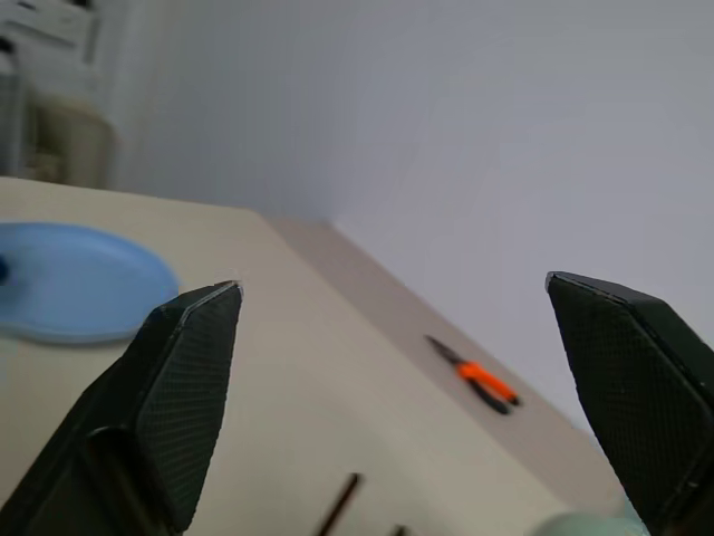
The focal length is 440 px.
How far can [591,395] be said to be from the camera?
3.28 inches

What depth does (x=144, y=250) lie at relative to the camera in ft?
1.684

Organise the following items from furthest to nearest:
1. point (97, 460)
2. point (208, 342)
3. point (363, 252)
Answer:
point (363, 252)
point (208, 342)
point (97, 460)

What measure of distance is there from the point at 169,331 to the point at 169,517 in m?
0.028

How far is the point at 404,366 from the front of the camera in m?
0.572

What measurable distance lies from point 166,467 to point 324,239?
0.832 meters

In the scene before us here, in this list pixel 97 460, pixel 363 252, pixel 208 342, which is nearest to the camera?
pixel 97 460

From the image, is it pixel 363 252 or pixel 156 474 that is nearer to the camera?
pixel 156 474

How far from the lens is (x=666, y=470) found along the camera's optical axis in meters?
0.064

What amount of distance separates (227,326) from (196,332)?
0.017 meters

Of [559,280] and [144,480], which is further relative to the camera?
[559,280]

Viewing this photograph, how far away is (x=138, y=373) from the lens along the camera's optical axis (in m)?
0.063

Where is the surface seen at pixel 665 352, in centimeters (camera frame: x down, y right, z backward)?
(1.3, 4.7, -6.5)

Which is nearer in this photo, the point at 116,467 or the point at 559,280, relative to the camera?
the point at 116,467

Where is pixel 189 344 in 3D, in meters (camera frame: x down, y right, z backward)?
(0.013, -0.027, -0.072)

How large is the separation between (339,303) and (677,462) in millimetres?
602

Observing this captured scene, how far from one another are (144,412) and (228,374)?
3.4 centimetres

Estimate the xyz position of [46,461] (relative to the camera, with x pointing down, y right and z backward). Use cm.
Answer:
(2.4, -3.8, -5.4)

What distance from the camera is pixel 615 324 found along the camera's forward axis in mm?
76

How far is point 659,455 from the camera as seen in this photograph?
65 mm

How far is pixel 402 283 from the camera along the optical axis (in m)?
0.827

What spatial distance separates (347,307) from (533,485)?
32.8cm

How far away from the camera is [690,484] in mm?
62
